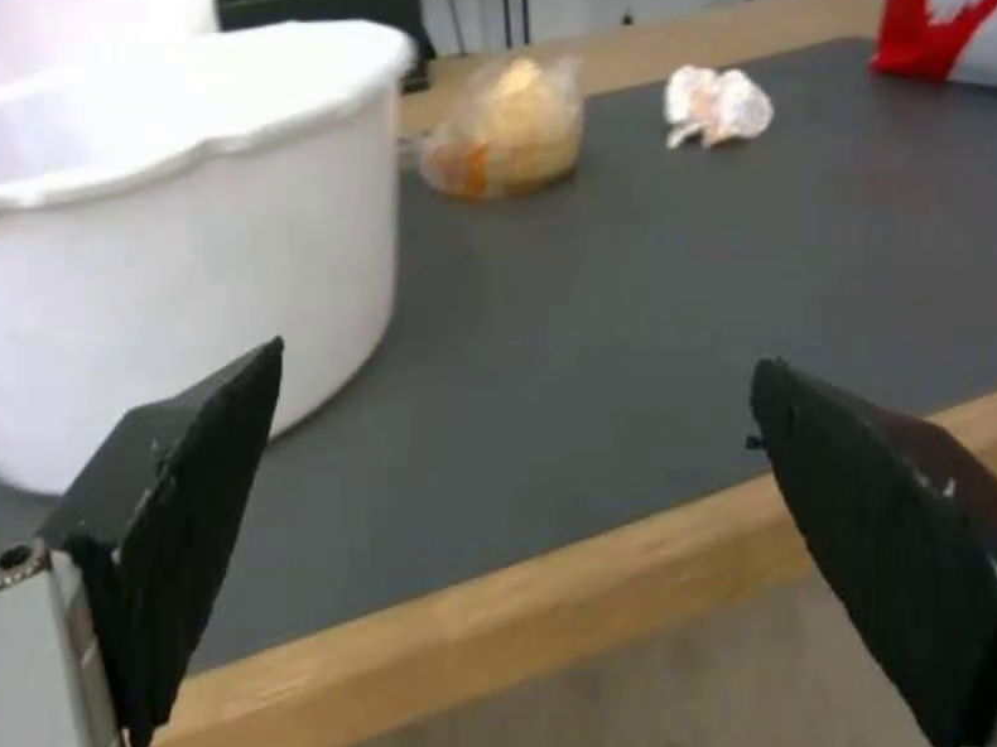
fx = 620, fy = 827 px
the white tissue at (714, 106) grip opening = 2 inches.
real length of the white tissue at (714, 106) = 3 inches.
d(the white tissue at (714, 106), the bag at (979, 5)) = 7 inches.
